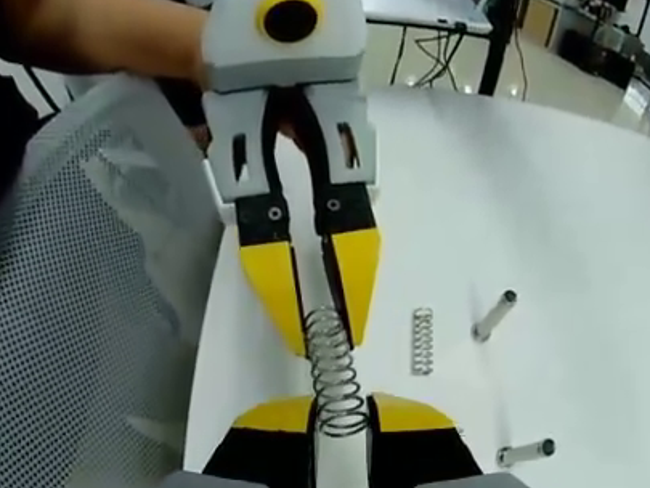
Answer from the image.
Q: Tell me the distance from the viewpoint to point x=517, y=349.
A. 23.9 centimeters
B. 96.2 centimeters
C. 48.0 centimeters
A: A. 23.9 centimeters
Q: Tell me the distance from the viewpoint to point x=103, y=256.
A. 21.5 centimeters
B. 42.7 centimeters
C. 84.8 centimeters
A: A. 21.5 centimeters
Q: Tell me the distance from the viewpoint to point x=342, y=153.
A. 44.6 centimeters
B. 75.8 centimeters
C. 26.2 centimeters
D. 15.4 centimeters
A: D. 15.4 centimeters
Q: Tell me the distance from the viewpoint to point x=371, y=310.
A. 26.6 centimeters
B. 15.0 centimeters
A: A. 26.6 centimeters
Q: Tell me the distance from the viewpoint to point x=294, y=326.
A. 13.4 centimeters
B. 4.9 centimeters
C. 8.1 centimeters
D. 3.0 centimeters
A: A. 13.4 centimeters
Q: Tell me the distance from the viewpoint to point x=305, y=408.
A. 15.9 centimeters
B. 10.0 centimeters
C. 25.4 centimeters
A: B. 10.0 centimeters
